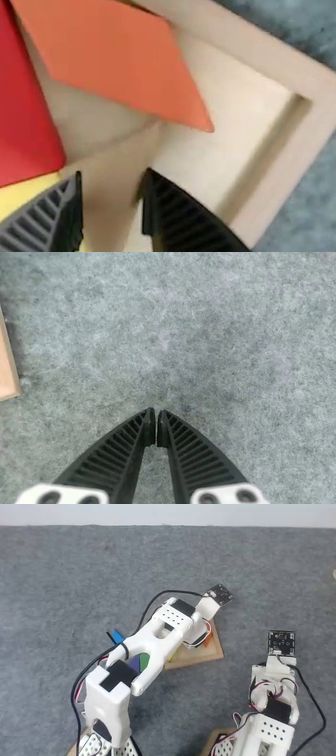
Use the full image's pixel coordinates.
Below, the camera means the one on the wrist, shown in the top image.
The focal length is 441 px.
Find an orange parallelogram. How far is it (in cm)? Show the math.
Pixel: (100, 43)
Edge pixels: (85, 90), (117, 1)
Apparent span = sqrt((117 - 85)^2 + (90 - 1)^2) = 95 px
Physical span: about 2.3 cm
Distance from the camera = focal length * physical span / apparent span = 441 * 2.3 / 95 = 10.7 cm
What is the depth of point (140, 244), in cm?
13.0
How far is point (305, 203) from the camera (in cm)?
12.3
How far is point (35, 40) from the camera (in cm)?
10.3
